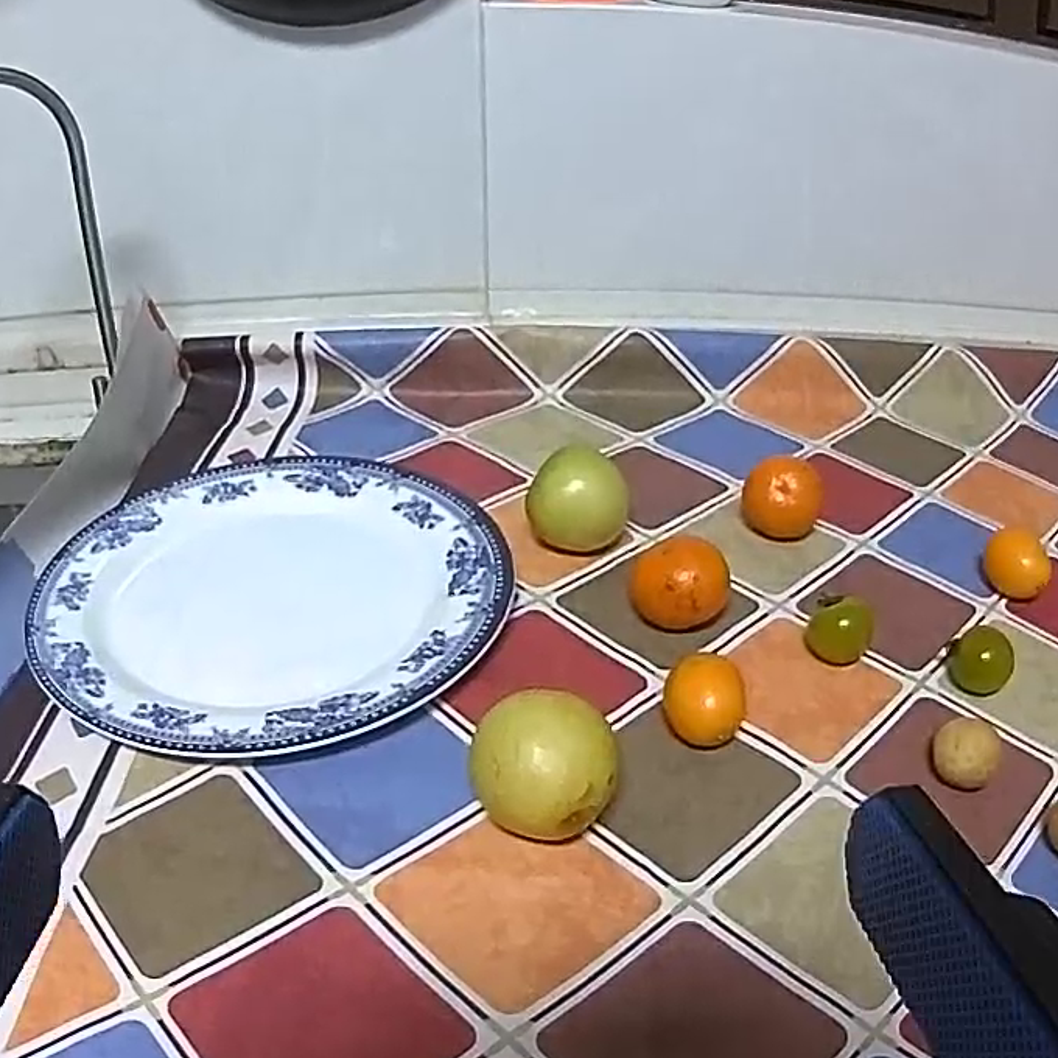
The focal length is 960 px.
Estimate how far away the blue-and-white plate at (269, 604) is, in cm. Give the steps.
Actual size ≈ 21.6 cm
Edges: (26, 640), (512, 577)
Size in the image = sqrt((512 - 26)^2 + (640 - 577)^2) = 490 px
Depth = focal length * actual size / size in the image = 960 * 21.6 / 490 = 42.3 cm
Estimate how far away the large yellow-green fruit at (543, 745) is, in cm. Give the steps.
Actual size ≈ 4.9 cm
Edges: (543, 688), (543, 839)
Size in the image = 839 - 688 = 151 px
Depth = focal length * actual size / size in the image = 960 * 4.9 / 151 = 31.2 cm
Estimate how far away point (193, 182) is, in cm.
56.9
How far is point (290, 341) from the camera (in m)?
0.592
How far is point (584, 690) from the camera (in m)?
0.374
